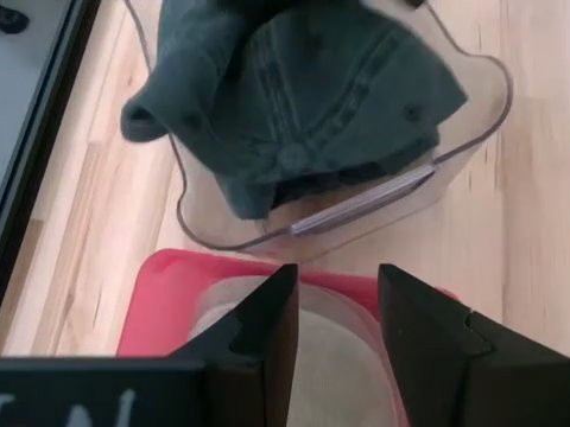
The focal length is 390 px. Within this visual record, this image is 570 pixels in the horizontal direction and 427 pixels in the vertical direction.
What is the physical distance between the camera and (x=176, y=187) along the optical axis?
0.326 meters

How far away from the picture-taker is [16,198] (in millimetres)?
346

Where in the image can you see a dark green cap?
(314,95)

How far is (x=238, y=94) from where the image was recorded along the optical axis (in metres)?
0.181

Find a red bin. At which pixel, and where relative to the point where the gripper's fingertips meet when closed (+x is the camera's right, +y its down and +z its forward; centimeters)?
(178,297), offset (-9.4, 4.2, 17.9)

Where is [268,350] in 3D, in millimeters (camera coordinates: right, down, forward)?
(-3, 23, 63)

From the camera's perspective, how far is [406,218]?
26.9cm

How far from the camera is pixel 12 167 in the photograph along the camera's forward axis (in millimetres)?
354

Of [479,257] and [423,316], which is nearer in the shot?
[423,316]

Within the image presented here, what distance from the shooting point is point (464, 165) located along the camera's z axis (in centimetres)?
27.0

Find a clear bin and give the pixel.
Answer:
(480,113)

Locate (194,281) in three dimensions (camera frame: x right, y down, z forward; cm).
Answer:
(-6.7, 5.1, 28.8)

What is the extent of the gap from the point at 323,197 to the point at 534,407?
24.9 cm

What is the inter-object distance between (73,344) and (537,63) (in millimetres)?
417

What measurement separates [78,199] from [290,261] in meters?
0.202

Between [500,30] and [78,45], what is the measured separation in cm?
40.0

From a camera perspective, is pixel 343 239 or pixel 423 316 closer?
pixel 423 316

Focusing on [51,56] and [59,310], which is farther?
[51,56]

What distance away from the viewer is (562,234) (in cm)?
24.0

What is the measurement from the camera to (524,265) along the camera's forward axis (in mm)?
241
